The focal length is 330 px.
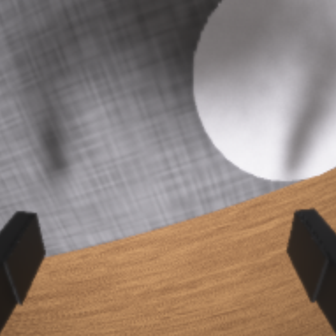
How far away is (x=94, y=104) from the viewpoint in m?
0.12

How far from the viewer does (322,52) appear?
4.53 inches

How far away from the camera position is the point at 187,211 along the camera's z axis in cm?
14.6

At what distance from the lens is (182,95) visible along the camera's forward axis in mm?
125

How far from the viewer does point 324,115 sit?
0.413ft

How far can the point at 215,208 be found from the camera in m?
0.15

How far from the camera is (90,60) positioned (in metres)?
0.12

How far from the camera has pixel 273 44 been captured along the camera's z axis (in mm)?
114

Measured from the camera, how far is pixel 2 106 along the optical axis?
123mm
